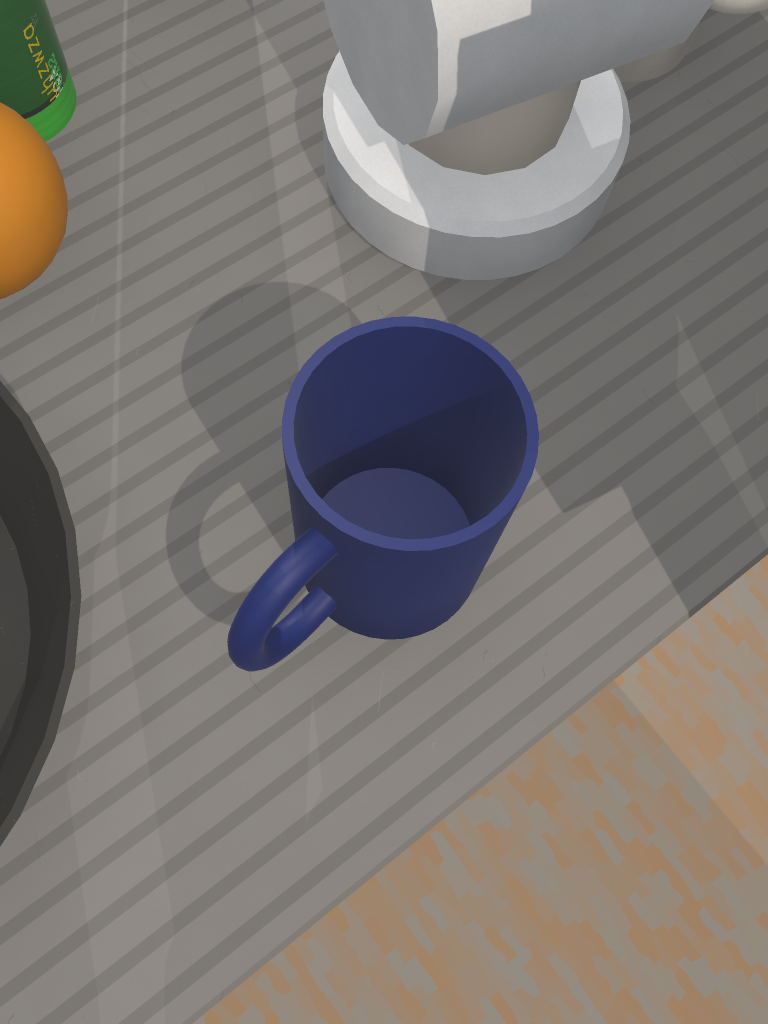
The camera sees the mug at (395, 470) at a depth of 334 millimetres.
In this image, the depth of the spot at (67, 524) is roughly 278 millimetres.
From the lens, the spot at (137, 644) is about 312 millimetres away.
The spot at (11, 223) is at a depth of 309 millimetres.
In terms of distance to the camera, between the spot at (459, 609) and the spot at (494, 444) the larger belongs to the spot at (459, 609).
